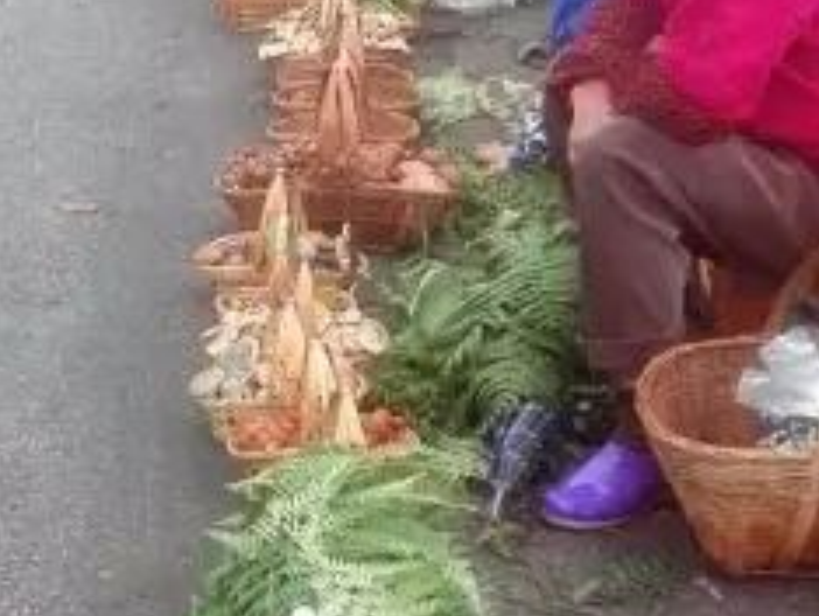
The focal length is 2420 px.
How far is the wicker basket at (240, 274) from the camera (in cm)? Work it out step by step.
Endpoints: (193, 277), (355, 261)
Physical span ≈ 34.4 cm
Span in the image = √((355 − 193)² + (277 − 261)²) = 163 px
Distance from the camera = focal length × physical span / span in the image = 2420 × 34.4 / 163 = 510.7 cm
